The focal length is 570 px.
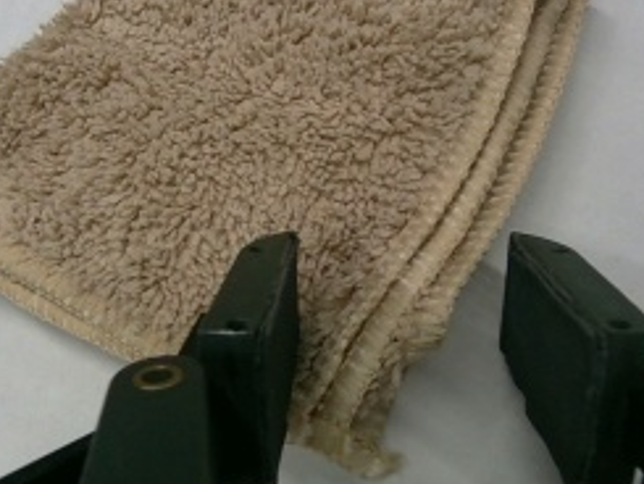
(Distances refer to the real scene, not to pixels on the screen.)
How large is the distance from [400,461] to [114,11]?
0.130m

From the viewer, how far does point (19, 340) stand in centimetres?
13.7

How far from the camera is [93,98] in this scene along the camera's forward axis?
13.5cm

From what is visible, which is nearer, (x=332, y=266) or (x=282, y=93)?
(x=332, y=266)

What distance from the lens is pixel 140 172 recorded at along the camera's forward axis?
0.119 metres

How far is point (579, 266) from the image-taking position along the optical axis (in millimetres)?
79

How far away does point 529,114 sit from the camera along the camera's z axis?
0.330 ft

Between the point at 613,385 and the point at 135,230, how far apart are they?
0.087 meters

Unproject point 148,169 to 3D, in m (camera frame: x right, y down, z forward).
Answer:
(-0.035, -0.015, 0.119)

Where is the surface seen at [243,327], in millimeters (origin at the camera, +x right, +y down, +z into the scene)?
(-10, 11, 72)

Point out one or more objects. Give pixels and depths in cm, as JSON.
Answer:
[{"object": "folded towel", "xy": [245, 124], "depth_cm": 11.8}]

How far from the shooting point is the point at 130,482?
0.177 ft

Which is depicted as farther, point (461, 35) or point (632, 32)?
point (632, 32)

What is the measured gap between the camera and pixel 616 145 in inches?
4.74

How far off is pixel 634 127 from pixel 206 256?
9.5 cm

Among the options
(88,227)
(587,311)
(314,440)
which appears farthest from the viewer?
(88,227)

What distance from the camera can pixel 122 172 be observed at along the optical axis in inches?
4.75
